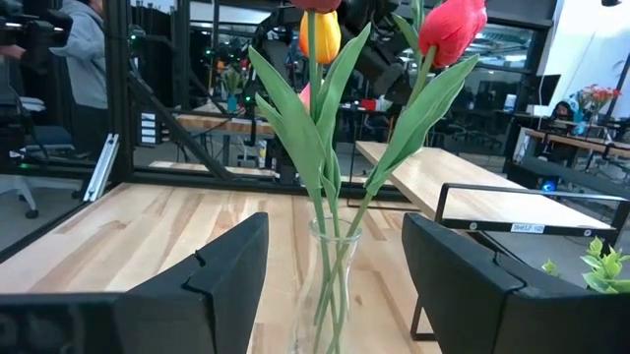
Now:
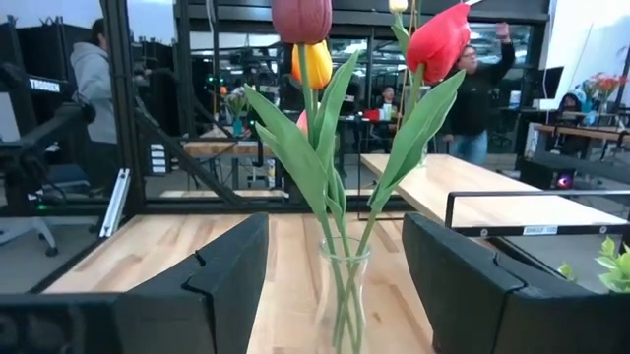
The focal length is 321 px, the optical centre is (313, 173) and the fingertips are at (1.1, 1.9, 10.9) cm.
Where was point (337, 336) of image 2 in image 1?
[318, 316]
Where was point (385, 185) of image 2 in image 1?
[384, 167]
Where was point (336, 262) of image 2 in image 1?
[325, 241]
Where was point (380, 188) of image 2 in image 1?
[378, 170]
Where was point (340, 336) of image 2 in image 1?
[321, 316]
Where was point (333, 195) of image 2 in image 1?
[328, 174]
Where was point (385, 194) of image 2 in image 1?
[382, 177]
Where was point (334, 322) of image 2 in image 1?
[317, 302]
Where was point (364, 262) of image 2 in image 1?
[353, 245]
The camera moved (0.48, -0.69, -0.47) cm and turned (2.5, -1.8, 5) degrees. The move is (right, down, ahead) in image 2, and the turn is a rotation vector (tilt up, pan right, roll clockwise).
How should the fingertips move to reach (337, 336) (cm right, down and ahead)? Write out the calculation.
In image 1: (318, 316)
Lens distortion: small
Without the rotation = (318, 316) rotated by (-2.5, 1.8, -5) degrees = (342, 332)
Parallax in x = 342 - 337 = 5 px, too small to triangulate
Depth ≈ 28.6 cm
Right of the camera ≈ 2.2 cm
Down from the camera ≈ 14.7 cm
Offset = (right, down, depth) - fingertips = (2.2, 14.7, 28.6) - (1.1, 1.9, 10.9) = (1.1, 12.8, 17.7) cm
If I closed now, would that point be between the fingertips? no
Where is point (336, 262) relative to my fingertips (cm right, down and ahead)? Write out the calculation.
In image 1: (325, 241)
Lens distortion: small
Without the rotation = (325, 241) rotated by (-2.5, 1.8, -5) degrees = (342, 254)
Parallax in y = 254 - 262 = -8 px, too small to triangulate
Depth ≈ 26.4 cm
Right of the camera = (x - centre x) × depth / focal length = (336 - 313) × 26.4 / 321 = 1.9 cm
Down from the camera = (y - centre y) × depth / focal length = (262 - 173) × 26.4 / 321 = 7.3 cm
Offset = (right, down, depth) - fingertips = (1.9, 7.3, 26.4) - (1.1, 1.9, 10.9) = (0.8, 5.4, 15.5) cm
If I closed now, would that point be between the fingertips? no
